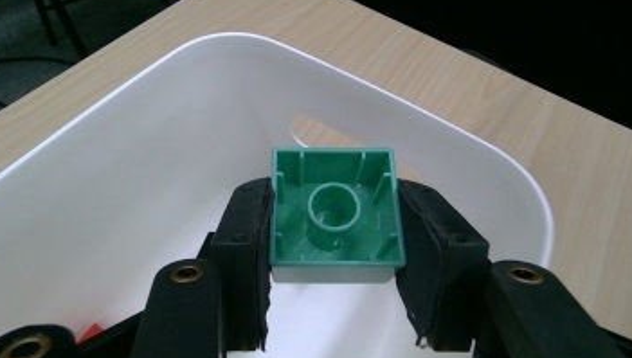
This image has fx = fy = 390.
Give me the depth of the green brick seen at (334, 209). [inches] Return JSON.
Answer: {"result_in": 3.7}
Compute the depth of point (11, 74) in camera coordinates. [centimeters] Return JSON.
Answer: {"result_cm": 119.0}
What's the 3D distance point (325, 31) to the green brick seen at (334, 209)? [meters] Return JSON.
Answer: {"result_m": 0.395}
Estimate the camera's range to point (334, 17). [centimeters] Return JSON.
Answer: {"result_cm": 46.5}
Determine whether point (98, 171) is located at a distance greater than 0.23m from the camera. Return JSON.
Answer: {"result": false}
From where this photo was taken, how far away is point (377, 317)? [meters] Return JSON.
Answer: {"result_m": 0.268}
